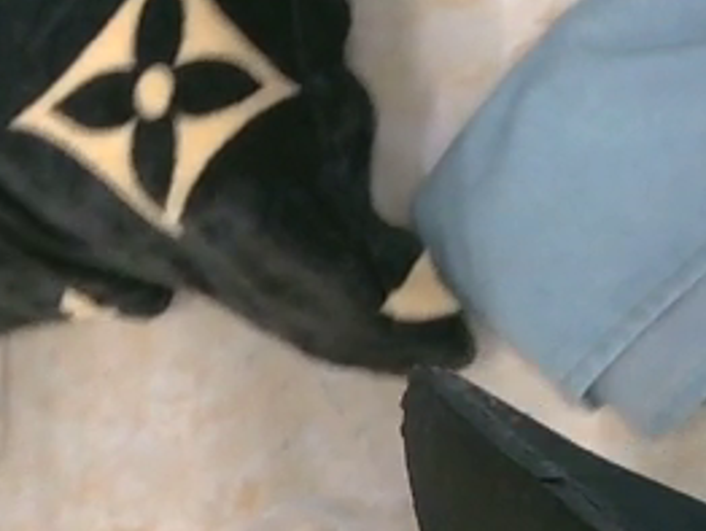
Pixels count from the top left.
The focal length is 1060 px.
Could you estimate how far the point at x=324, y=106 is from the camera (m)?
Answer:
I'd say 0.560 m.
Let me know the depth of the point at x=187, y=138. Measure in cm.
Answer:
Somewhere near 51.5 cm.
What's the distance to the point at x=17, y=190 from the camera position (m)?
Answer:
Close to 0.548 m.
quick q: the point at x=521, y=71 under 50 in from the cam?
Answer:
Yes.
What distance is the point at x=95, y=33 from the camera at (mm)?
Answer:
It's about 513 mm away.
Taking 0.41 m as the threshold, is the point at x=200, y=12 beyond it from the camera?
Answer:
Yes.
